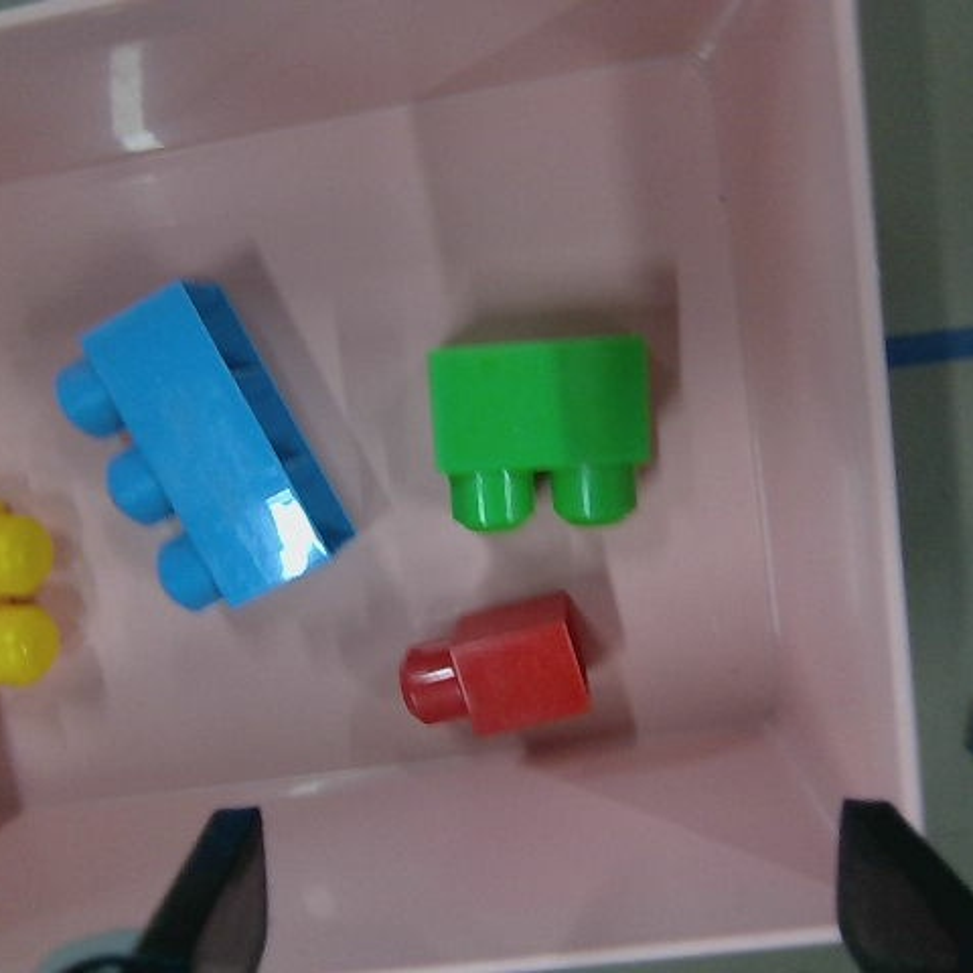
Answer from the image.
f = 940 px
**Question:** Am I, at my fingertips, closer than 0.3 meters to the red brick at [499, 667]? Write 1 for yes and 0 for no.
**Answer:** 1

